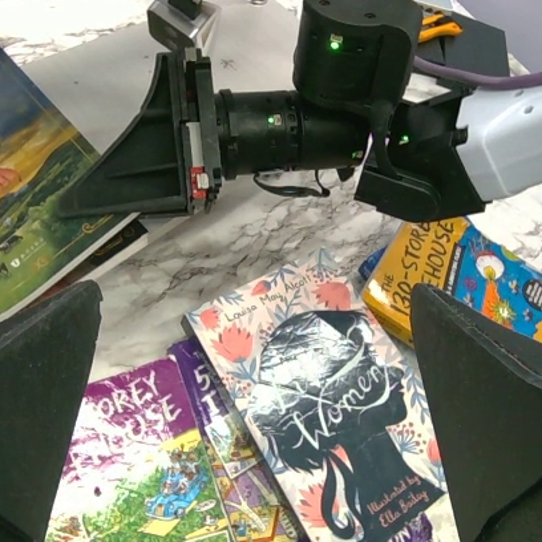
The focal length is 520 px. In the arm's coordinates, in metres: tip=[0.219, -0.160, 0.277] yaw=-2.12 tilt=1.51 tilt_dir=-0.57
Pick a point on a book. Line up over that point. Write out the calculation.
Book: pixel (331, 403)
Spot straight below the gripper: (176, 470)
Gap right in the image: about 0.102 m
Gap up in the image: about 0.046 m
Image right, in the arm's axes = (cos(yaw), sin(yaw)) = (cos(-2.12), sin(-2.12)) = (-0.522, -0.853)
Image up, in the arm's axes = (-sin(yaw), cos(yaw)) = (0.853, -0.522)
Move = gap right * image right + gap up * image up = 0.102 * (-0.522, -0.853) + 0.046 * (0.853, -0.522) = (-0.014, -0.111) m
Target = tip + move = (0.219, -0.160) + (-0.014, -0.111) = (0.205, -0.271) m
Distance to move = sqrt((-0.014)^2 + (-0.111)^2) = 0.112 m
Lined up to begin with (within 0.02 m)? 0.112 >= 0.02, so no
